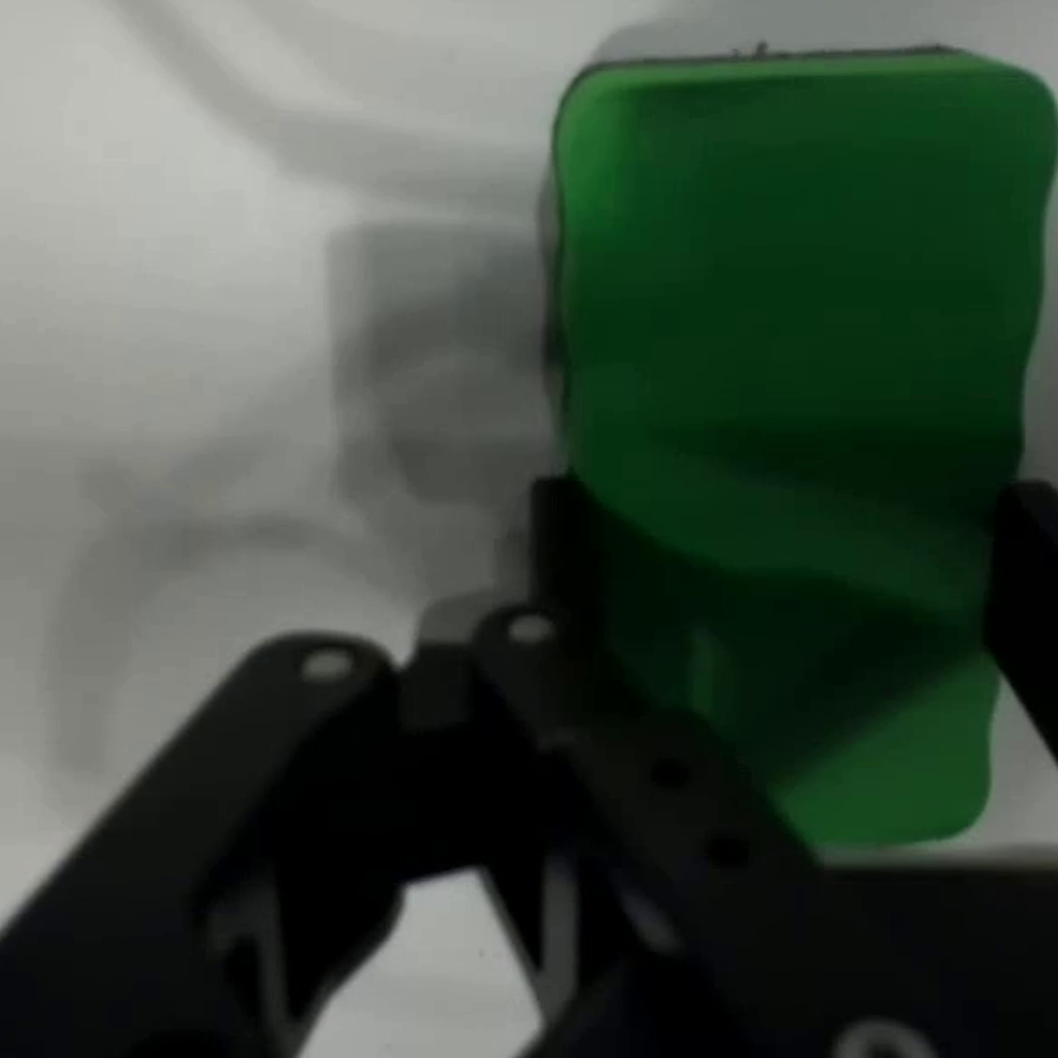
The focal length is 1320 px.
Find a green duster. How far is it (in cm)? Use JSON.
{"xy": [804, 237], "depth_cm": 14.7}
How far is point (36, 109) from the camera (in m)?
0.152
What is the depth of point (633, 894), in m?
0.086
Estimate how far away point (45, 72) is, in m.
0.151
